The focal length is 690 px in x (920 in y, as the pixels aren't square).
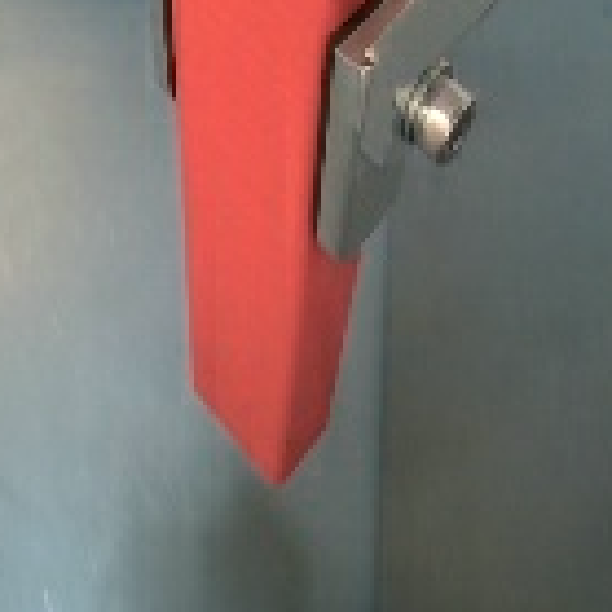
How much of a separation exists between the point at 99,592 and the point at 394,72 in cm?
20.0

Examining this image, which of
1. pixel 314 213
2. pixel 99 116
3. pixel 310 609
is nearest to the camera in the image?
pixel 314 213

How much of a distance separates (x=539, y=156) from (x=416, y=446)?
99mm

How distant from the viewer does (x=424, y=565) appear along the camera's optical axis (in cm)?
24.7

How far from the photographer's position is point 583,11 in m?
0.292

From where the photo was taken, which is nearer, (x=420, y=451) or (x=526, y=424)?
(x=526, y=424)

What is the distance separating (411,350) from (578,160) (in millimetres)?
84

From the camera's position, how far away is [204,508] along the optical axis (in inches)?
10.66

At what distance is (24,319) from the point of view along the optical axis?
295mm

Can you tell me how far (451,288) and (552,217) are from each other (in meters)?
0.045

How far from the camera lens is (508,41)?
1.040ft

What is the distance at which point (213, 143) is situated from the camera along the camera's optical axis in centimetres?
14.9

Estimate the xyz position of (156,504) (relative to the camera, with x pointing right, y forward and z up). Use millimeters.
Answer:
(-59, 269, -58)

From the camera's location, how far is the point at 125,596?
9.97 inches

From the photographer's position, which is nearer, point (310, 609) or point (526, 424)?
point (526, 424)

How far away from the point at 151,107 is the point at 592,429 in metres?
0.241

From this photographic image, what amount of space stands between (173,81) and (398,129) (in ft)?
0.195

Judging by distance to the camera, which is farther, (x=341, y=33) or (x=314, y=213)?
(x=314, y=213)

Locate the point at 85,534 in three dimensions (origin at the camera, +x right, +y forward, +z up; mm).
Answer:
(-85, 260, -66)

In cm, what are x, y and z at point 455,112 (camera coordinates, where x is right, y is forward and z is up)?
(2.4, 11.2, 2.3)

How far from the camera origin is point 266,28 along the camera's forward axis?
0.119 m

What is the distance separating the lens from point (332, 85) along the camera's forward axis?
118mm

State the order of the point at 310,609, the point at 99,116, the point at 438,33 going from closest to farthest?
the point at 438,33, the point at 310,609, the point at 99,116
